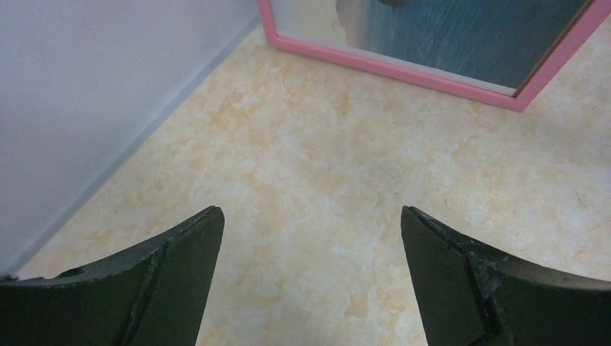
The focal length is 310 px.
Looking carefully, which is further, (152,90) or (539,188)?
(152,90)

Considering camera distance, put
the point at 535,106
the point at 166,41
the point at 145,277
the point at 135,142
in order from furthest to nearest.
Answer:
the point at 135,142 > the point at 166,41 > the point at 535,106 > the point at 145,277

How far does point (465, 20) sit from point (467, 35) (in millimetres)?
23

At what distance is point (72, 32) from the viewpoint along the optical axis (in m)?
0.41

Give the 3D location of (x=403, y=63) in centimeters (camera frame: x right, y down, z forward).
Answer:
(14.8, -17.5, 49.4)

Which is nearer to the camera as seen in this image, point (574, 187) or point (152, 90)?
point (574, 187)

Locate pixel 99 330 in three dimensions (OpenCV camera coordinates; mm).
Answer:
(-44, 33, 64)

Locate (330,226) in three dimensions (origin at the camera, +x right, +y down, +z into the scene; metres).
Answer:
(0.029, 0.078, 0.456)

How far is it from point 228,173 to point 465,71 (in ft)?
1.30

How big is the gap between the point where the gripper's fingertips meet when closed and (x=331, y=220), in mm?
315

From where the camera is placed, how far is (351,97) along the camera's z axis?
525mm

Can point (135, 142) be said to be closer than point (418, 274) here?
No

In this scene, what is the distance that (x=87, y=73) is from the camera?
1.496 ft

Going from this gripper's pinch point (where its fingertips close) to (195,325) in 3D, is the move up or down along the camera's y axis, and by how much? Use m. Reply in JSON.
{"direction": "down", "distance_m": 0.038}

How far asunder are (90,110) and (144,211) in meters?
0.18

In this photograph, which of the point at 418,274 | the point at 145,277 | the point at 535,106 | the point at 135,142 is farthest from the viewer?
the point at 135,142

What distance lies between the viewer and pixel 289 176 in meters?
0.49

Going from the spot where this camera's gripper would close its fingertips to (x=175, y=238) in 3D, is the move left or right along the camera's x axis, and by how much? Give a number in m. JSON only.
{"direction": "left", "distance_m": 0.045}

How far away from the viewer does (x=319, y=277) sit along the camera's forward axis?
1.426 ft

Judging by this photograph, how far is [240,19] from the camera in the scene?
0.61 meters

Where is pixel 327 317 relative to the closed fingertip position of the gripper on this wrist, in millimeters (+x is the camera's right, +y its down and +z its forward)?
(22, 174, 266)

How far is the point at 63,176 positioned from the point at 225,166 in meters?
0.27

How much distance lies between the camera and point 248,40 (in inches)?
23.88

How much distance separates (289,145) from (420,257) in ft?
1.33

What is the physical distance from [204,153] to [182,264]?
456 mm

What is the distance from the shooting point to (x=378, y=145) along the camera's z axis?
48.7 cm

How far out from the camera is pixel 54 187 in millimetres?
512
